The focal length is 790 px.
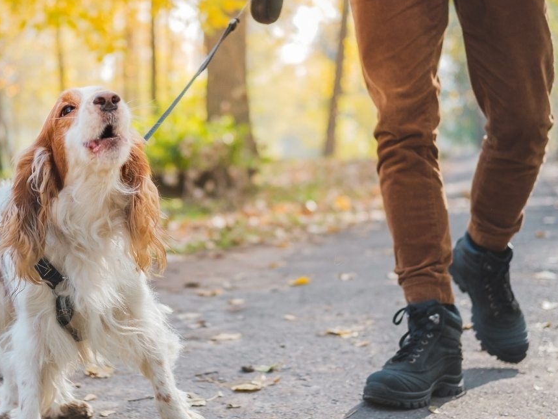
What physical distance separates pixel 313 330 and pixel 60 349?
200 centimetres

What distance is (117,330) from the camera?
2.72 m

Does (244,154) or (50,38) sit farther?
(50,38)

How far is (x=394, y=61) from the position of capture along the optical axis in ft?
10.1

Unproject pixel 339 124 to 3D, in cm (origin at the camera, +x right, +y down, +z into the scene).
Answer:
(354, -505, 4731)

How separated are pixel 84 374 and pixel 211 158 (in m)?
8.82

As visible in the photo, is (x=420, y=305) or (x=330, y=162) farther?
(x=330, y=162)

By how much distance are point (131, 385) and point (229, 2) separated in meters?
7.61

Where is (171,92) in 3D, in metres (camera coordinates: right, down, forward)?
(-2.25, -2.44, 16.37)

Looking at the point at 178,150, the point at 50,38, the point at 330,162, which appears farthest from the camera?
the point at 50,38

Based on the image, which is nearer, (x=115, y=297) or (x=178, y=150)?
(x=115, y=297)

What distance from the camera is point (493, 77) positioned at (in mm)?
3131

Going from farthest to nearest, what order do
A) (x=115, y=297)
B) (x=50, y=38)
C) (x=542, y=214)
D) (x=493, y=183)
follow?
1. (x=50, y=38)
2. (x=542, y=214)
3. (x=493, y=183)
4. (x=115, y=297)

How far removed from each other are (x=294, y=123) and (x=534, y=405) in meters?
72.0

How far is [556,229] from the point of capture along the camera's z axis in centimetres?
841

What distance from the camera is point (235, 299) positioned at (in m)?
5.47

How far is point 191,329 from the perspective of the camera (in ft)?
15.1

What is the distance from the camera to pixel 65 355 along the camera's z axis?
106 inches

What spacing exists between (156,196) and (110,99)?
0.46 meters

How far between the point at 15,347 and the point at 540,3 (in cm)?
231

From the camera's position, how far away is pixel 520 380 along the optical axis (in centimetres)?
334

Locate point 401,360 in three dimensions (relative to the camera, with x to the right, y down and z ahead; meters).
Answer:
(0.47, 0.58, 3.06)

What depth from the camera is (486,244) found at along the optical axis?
352 cm
